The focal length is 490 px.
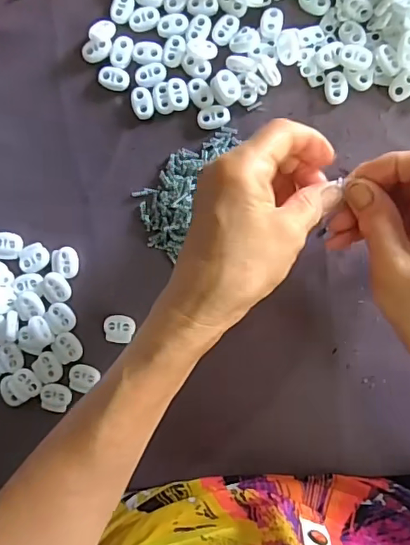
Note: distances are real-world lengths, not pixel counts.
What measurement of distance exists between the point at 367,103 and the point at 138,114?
16.1 cm

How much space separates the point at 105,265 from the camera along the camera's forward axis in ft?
1.167

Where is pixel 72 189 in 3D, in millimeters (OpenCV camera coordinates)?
(-96, -60, 363)

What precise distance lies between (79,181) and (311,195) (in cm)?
17.7

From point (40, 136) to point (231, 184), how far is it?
195 millimetres

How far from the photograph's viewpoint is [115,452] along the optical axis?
10.33 inches

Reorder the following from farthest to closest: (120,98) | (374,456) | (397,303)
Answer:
(120,98) > (374,456) > (397,303)

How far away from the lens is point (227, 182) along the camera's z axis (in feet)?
0.789

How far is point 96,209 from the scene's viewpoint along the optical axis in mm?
359

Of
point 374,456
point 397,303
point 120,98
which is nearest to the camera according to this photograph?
point 397,303

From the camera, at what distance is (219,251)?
0.787 feet

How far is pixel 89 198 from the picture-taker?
14.17 inches

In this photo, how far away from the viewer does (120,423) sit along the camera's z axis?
256mm

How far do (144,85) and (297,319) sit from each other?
7.80 inches

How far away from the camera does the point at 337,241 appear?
0.296 meters

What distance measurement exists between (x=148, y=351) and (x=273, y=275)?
7.4 cm

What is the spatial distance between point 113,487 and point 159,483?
84 millimetres

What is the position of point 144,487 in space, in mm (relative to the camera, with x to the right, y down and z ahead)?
(-42, 150, 346)

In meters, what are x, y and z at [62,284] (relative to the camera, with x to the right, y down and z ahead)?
(-0.101, 0.009, 0.356)

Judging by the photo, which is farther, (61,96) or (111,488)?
(61,96)

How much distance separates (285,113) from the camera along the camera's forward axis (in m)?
0.346

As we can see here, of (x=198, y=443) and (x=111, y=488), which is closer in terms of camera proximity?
(x=111, y=488)

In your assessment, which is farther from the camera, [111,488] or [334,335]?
[334,335]
